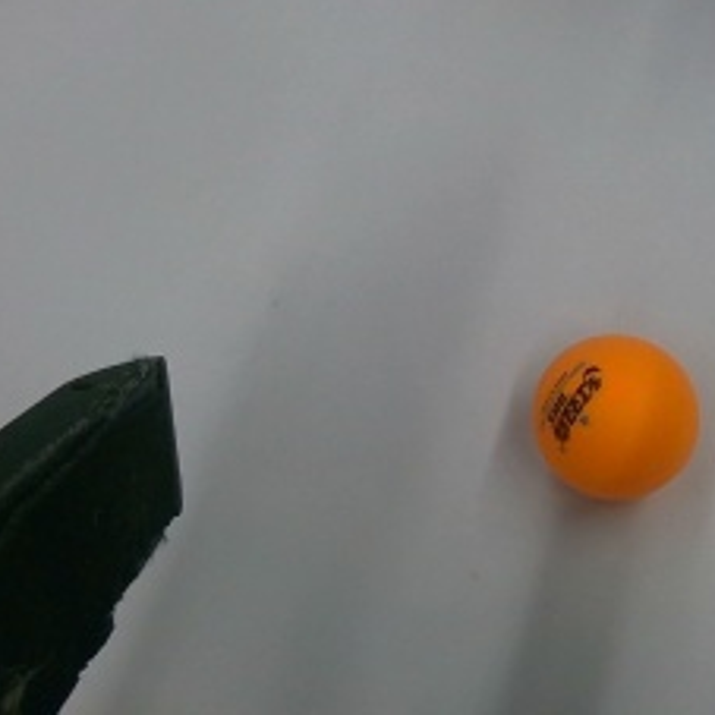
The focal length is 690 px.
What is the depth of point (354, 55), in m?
0.26
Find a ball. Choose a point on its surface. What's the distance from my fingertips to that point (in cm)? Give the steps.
Where the fingertips would meet: at (508, 382), depth ≈ 11.4 cm
Ball: at (618, 417), depth ≈ 15.5 cm
Ahead = object depth - fingertip depth = 15.5 - 11.4 = 4.1 cm
Right of the fingertips ≈ 2.9 cm
Down from the fingertips ≈ 1.1 cm
Straight-line distance = sqrt(ahead^2 + right^2 + down^2) = sqrt(4.1^2 + 2.9^2 + 1.1^2) = 5.1 cm
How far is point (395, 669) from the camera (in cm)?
18.0
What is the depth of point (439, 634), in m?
0.18
